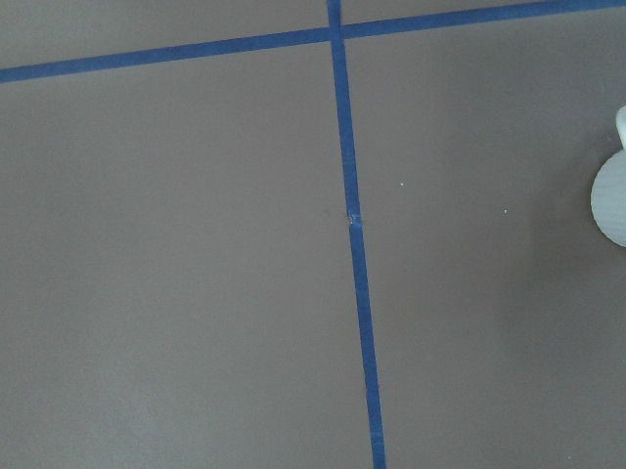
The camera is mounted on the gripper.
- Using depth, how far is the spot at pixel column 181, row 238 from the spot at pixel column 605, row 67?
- 13.2 in
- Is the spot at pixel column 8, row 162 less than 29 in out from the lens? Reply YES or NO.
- YES
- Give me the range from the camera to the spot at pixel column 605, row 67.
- 12.9 in
